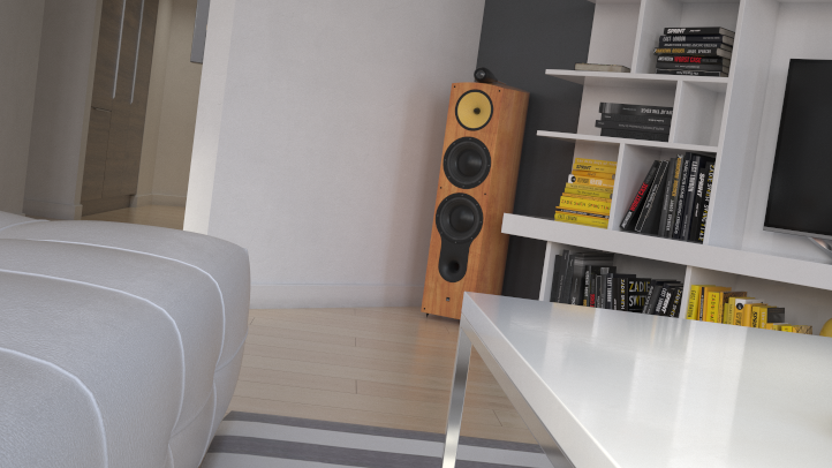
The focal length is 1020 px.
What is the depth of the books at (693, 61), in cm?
390.9
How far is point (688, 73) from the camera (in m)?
3.880
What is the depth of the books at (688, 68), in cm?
389.2
